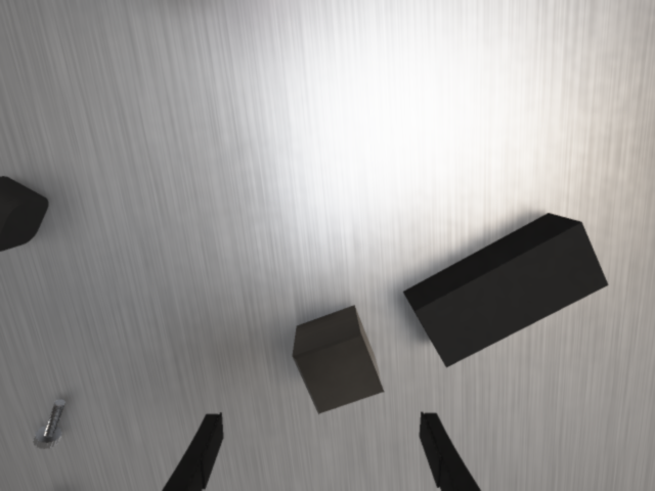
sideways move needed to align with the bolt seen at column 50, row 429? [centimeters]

About 17.3 cm left, I think.

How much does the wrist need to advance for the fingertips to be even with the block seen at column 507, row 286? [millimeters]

68 mm ahead.

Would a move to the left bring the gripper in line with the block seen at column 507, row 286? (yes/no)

no

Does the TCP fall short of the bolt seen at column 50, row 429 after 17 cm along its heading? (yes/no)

no

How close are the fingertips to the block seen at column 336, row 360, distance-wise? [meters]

That's about 0.061 m.

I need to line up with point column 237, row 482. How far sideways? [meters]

0.059 m left, more or less.

